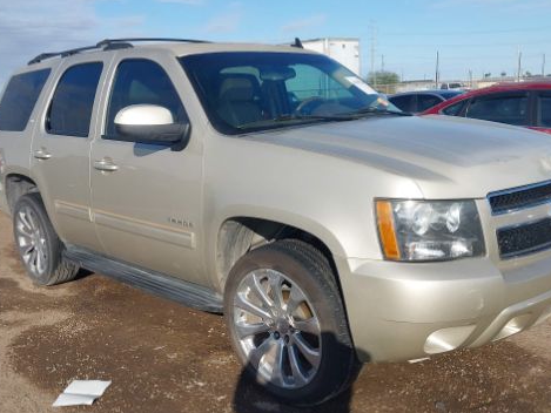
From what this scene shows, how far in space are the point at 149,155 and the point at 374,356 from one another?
1.84m

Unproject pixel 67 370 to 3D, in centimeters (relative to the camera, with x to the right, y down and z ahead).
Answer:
(-128, 101, 395)

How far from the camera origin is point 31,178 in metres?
5.31

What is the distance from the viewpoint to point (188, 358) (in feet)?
13.3

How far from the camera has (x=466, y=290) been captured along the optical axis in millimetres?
2793

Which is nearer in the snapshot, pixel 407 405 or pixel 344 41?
pixel 407 405

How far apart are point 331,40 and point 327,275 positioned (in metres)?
16.7

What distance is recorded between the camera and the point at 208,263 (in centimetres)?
370

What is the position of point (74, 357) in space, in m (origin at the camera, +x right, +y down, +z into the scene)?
(-1.30, 0.97, 4.13)

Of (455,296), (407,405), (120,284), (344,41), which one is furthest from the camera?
(344,41)

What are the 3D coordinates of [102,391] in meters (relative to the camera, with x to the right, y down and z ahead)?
(-0.99, 1.06, 3.66)

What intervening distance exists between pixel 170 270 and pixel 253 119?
1068 millimetres

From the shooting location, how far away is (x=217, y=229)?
3565 millimetres

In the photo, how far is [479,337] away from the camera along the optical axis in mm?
3007

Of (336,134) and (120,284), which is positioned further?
(120,284)

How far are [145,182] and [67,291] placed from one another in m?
2.02

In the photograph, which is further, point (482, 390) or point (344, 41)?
point (344, 41)

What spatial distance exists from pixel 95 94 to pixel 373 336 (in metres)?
2.72

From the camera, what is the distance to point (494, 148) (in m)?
3.28

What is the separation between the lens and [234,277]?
3517mm

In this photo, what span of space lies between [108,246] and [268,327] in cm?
159

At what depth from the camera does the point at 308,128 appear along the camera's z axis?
3712 millimetres

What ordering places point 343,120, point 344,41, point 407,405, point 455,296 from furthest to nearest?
point 344,41, point 343,120, point 407,405, point 455,296
